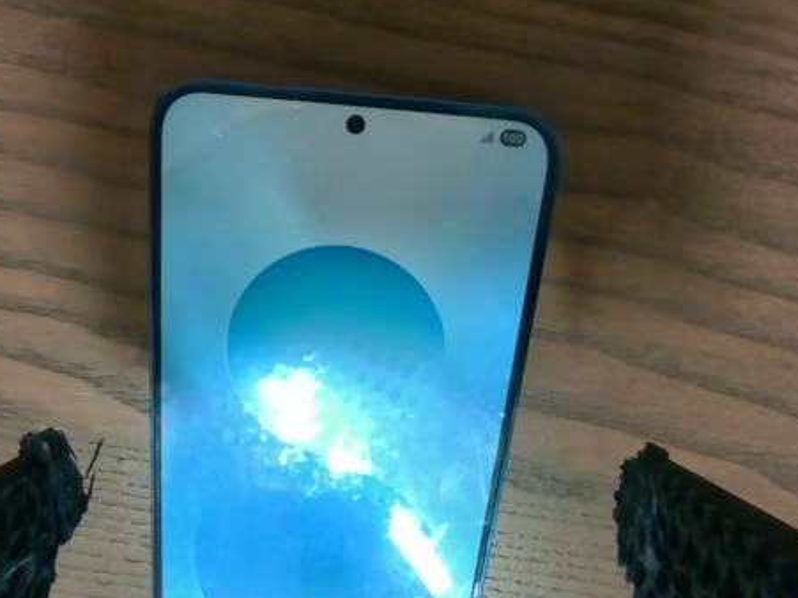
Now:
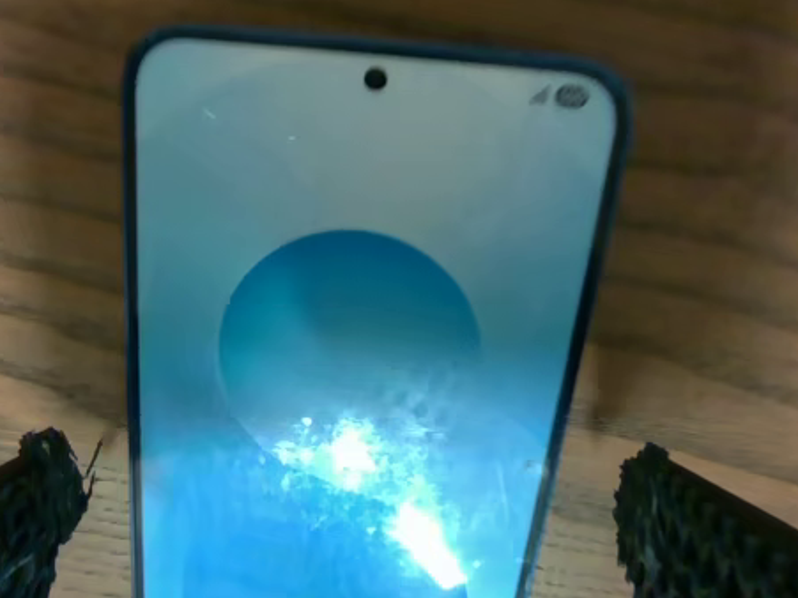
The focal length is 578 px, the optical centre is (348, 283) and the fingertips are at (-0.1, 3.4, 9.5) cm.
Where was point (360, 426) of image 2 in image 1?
[346, 408]
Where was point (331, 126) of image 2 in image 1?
[321, 162]
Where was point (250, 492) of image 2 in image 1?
[253, 465]
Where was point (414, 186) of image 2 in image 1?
[388, 210]
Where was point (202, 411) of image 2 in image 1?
[213, 397]
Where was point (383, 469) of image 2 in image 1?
[365, 445]
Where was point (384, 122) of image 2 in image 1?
[363, 159]
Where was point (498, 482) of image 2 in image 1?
[460, 455]
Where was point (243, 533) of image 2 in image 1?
[246, 501]
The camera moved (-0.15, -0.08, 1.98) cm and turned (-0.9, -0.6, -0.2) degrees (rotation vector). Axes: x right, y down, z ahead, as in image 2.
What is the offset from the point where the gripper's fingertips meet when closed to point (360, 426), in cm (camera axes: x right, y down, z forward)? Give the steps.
Match in image 1: (346, 408)
Lens distortion: small
Corrected for the turn = (346, 408) rotated by (0.9, 0.6, 0.2) degrees = (352, 399)
Shift in y = 399 − 426 = -27 px
Pixels from centre = 399 − 283 = 116 px
Depth = (focal length × move down − pixels from centre × move ahead) ÷ shift = (578 × (-0.08) − 116 × 1.98) ÷ (-27) = (-46.24 − 229.68) ÷ (-27) = -275.92 ÷ (-27) = 10.2 cm
Right of the camera = (x − centre x) × depth ÷ focal length = (360 − 348) × 10.2 ÷ 578 = 0.2 cm
Down from the camera = (y − centre y) × depth ÷ focal length = (426 − 283) × 10.2 ÷ 578 = 2.5 cm
From the fingertips = (right, down, depth) − fingertips = (0.2, 2.5, 10.2) − (-0.1, 3.4, 9.5) = (0.3, -0.9, 0.7) cm
Is that point where the fingertips would close? maybe
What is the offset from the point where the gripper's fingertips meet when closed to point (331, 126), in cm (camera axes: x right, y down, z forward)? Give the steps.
Match in image 1: (321, 162)
Lens distortion: small
Corrected for the turn = (321, 162) rotated by (0.9, 0.6, 0.2) degrees = (327, 152)
Shift in y = 152 − 126 = 26 px
Pixels from centre = 152 − 283 = -131 px
Depth = (focal length × move down − pixels from centre × move ahead) ÷ shift = (578 × (-0.08) − (-131) × 1.98) ÷ 26 = (-46.24 − (-259.38)) ÷ 26 = 213.14 ÷ 26 = 8.2 cm
Right of the camera = (x − centre x) × depth ÷ focal length = (331 − 348) × 8.2 ÷ 578 = -0.2 cm
Down from the camera = (y − centre y) × depth ÷ focal length = (126 − 283) × 8.2 ÷ 578 = -2.2 cm
From the fingertips = (right, down, depth) − fingertips = (-0.2, -2.2, 8.2) − (-0.1, 3.4, 9.5) = (-0.1, -5.6, -1.3) cm
Is that point where the fingertips would close? no
